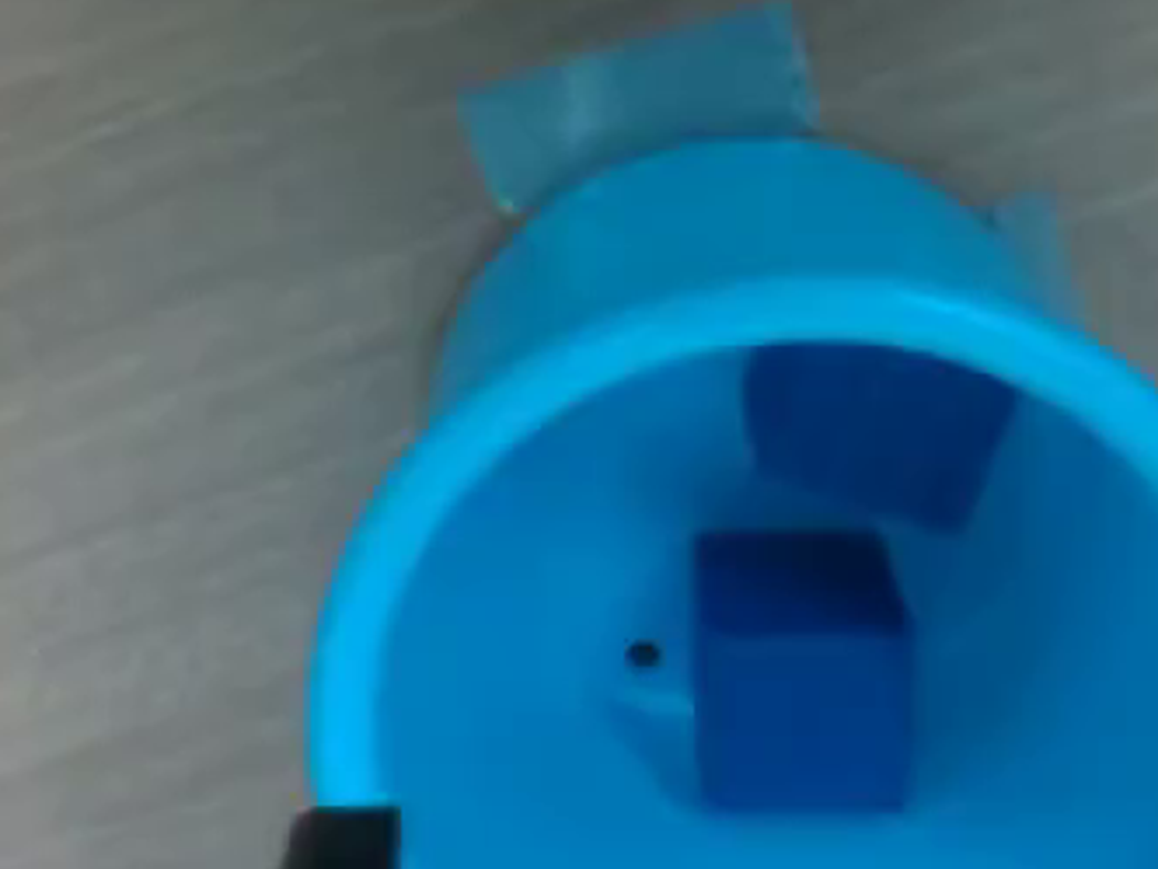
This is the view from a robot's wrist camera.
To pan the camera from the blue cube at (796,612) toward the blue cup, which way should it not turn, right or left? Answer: left
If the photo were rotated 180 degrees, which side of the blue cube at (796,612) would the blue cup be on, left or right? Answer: left
